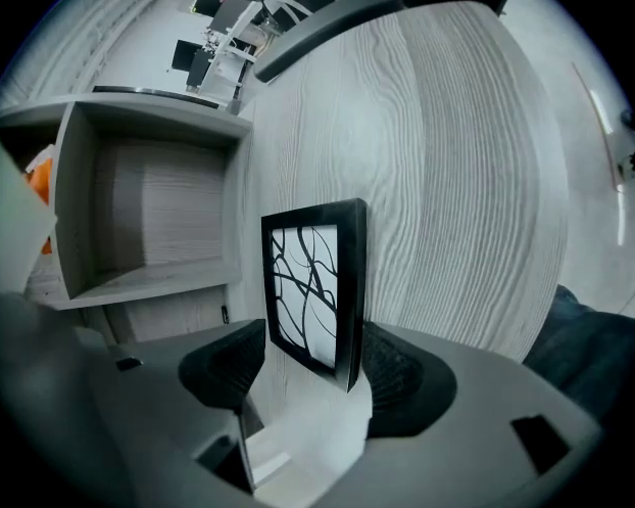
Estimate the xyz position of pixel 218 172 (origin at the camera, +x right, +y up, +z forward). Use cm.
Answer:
(-22.6, 18.8, 29.0)

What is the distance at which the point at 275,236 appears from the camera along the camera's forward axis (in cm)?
15.4

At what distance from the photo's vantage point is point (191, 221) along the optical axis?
27.1cm

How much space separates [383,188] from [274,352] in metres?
0.257

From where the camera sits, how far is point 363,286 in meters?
0.106

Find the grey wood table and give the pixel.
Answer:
(469, 196)

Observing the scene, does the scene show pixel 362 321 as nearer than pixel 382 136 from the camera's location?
No

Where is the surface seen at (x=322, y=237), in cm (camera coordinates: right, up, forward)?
(0.3, 1.2, 11.5)

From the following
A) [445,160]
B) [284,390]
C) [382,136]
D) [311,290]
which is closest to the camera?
[445,160]

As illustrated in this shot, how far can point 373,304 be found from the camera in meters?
0.105

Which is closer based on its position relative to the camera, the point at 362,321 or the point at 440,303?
the point at 440,303

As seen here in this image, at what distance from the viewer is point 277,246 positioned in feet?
0.506

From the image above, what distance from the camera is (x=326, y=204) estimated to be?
0.107 m

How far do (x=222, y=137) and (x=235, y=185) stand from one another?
10.2 centimetres

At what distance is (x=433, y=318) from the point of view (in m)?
0.079

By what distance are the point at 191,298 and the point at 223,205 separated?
9.09 inches

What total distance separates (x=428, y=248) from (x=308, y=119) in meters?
0.156

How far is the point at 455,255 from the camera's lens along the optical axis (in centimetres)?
6.9
